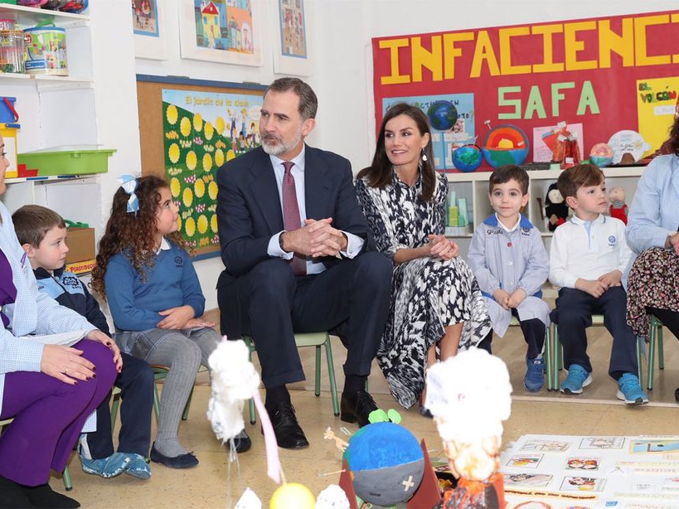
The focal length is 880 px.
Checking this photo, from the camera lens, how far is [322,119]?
663 cm

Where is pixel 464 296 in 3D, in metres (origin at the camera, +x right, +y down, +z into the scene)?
(0.43, 0.15, 3.05)

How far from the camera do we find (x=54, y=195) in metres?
4.06

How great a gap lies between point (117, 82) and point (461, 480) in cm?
330

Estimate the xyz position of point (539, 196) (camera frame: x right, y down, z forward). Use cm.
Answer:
(134, -39, 588)

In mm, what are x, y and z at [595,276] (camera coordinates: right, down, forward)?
(1020, 88, 3486)

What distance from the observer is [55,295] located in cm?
271

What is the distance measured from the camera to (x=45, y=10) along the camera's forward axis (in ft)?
11.9

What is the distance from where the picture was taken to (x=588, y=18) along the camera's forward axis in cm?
580

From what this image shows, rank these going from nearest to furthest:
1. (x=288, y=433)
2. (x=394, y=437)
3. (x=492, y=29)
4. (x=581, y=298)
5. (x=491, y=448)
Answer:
(x=491, y=448)
(x=394, y=437)
(x=288, y=433)
(x=581, y=298)
(x=492, y=29)

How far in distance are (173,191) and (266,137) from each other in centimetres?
195

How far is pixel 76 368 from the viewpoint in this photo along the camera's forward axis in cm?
225

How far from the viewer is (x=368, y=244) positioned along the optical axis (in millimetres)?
3138

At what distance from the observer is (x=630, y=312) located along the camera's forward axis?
319cm

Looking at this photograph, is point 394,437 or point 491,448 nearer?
point 491,448

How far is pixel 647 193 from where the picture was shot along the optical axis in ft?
10.8

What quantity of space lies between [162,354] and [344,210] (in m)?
0.84

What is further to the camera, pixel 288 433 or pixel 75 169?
pixel 75 169

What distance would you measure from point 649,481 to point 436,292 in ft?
3.36

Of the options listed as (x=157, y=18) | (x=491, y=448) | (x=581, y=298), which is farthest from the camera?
(x=157, y=18)

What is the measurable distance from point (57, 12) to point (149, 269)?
1446 mm

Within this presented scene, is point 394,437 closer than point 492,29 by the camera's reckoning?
Yes

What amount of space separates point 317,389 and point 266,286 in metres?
0.85
